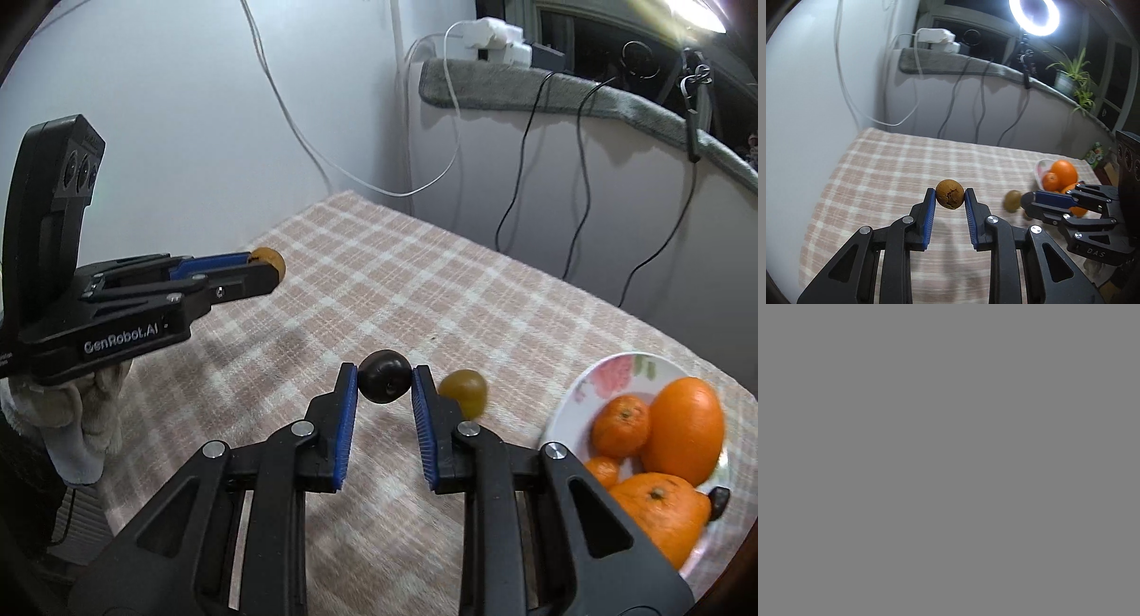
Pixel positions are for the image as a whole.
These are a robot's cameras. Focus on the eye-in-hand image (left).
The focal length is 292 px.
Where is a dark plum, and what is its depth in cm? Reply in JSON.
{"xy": [384, 382], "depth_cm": 11.9}
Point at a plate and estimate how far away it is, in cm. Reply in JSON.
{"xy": [575, 393], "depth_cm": 13.5}
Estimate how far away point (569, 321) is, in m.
0.212
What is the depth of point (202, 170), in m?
0.259
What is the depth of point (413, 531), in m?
0.121
